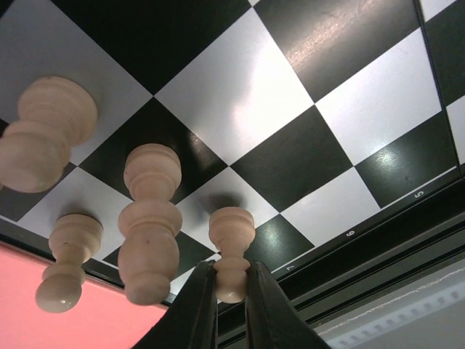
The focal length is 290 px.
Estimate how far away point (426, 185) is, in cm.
11.3
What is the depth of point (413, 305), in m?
0.23
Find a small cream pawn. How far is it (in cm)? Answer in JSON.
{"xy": [75, 239], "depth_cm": 8.8}
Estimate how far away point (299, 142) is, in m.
0.09
